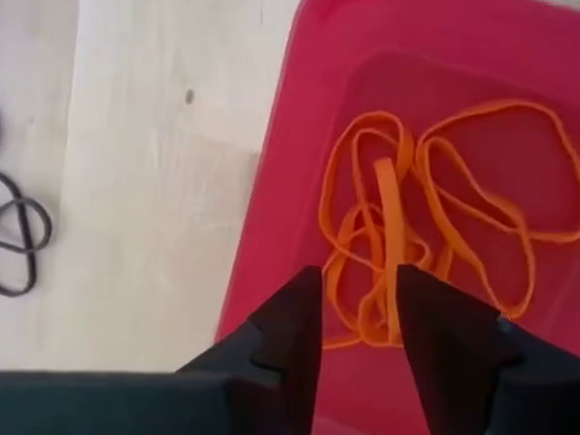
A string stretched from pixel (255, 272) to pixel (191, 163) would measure 5.6 cm.
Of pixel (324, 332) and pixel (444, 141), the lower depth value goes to pixel (444, 141).
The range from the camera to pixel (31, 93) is 19.7 cm.
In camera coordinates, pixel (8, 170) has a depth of 20.9 cm.
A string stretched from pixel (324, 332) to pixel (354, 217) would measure 5.5 cm.
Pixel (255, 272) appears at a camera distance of 19.0 cm.
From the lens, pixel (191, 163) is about 18.6 cm away.
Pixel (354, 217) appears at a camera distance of 16.9 cm.
